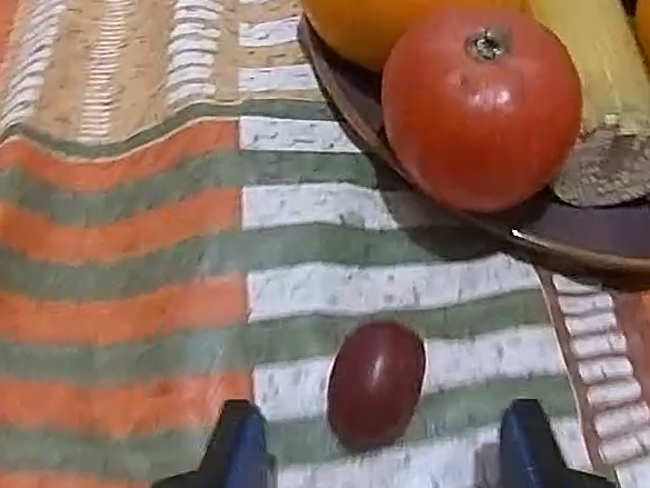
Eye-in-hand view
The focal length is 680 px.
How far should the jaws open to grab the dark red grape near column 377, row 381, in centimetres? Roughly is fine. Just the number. 2
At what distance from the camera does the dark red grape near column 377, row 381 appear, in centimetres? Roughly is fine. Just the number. 14
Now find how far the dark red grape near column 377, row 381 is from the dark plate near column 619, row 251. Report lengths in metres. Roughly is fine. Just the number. 0.08
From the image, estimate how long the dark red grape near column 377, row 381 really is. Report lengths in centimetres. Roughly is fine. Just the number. 3
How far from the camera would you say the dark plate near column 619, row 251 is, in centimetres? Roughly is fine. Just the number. 17
